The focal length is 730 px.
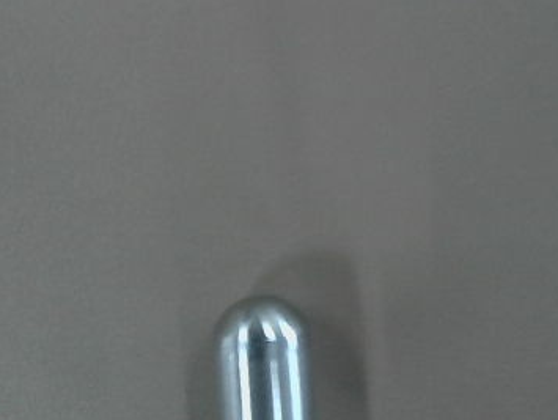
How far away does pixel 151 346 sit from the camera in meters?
0.205

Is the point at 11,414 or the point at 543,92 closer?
the point at 543,92

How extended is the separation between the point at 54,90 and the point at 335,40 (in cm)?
7.7

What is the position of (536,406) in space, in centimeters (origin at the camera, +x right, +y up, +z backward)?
(7.0, -5.4, -20.0)

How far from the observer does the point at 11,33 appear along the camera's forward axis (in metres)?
0.199

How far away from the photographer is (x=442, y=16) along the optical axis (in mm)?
189

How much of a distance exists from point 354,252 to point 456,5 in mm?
72

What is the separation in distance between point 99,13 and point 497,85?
0.108 meters

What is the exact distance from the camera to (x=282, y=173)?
0.647 ft

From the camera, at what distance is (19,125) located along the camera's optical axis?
0.202 metres

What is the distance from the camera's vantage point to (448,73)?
0.626 ft

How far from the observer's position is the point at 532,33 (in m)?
0.188

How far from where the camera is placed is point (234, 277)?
0.201 meters

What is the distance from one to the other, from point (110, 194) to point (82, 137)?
17mm

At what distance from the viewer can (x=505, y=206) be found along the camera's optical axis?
0.194 m

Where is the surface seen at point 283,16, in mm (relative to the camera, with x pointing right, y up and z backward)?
(1, 52, -192)

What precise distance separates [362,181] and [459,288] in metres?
0.039

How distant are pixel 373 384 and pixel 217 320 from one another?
4.6 cm

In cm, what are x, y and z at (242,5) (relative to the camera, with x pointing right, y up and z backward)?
(-1.0, 5.5, -19.3)
